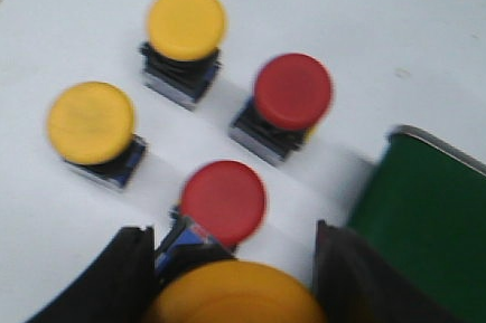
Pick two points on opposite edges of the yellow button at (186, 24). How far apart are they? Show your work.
True size ~ 3.7 cm
Edge pixels: (147, 24), (225, 24)
Apparent size = 225 - 147 = 78 px
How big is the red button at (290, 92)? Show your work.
True size ~ 3.6 cm
Edge pixels: (254, 92), (332, 92)
Apparent size = 332 - 254 = 78 px
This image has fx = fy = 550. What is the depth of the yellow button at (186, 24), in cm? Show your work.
Distance from the camera = focal length * true size / apparent size = 550 * 3.7 / 78 = 26.1 cm
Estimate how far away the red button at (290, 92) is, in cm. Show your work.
Distance from the camera = focal length * true size / apparent size = 550 * 3.6 / 78 = 25.4 cm
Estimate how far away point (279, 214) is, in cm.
31.2
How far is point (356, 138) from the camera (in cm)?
33.0
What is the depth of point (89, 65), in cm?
32.5
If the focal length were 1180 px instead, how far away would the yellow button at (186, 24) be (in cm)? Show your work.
Distance from the camera = focal length * true size / apparent size = 1180 * 3.7 / 78 = 56.0 cm
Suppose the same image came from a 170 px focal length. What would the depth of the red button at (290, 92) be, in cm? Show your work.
Distance from the camera = focal length * true size / apparent size = 170 * 3.6 / 78 = 7.8 cm
